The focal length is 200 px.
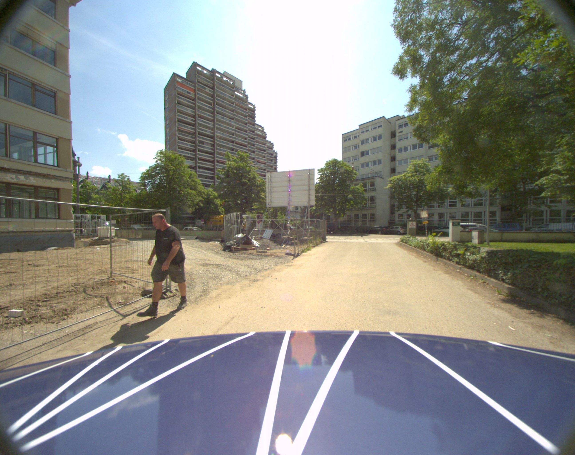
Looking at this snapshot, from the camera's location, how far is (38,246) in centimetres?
1546

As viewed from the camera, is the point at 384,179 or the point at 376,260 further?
the point at 384,179

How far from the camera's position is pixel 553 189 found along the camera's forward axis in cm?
1725

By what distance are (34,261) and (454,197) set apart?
20.5 m

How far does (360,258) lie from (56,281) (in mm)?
11459

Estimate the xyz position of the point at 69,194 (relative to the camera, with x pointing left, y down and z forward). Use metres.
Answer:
(18.58, -2.98, 17.09)

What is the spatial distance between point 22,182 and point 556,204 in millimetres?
67417

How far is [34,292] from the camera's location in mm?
5212

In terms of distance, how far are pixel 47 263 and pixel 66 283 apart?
210 inches

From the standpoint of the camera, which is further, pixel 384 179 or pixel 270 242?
pixel 384 179

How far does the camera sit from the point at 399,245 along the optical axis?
15.0 meters

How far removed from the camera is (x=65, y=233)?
16.9 metres

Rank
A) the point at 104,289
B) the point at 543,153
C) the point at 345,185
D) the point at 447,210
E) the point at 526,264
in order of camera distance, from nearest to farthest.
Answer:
the point at 526,264 < the point at 104,289 < the point at 543,153 < the point at 345,185 < the point at 447,210

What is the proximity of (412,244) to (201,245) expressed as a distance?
16.0 metres

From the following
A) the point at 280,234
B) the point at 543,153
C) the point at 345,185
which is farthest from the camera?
the point at 345,185

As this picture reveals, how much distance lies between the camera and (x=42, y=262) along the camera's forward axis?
928 centimetres

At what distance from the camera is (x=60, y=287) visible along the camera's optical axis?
571 centimetres

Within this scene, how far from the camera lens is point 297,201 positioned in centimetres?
1970

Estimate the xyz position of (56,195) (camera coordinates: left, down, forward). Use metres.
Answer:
(20.37, -3.00, 17.72)

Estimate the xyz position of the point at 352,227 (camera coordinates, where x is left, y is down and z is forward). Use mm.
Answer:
(-14475, -430, 45604)

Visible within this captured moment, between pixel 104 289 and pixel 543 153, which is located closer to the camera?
pixel 104 289

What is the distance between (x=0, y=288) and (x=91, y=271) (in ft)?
7.67

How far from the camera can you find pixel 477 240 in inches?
539
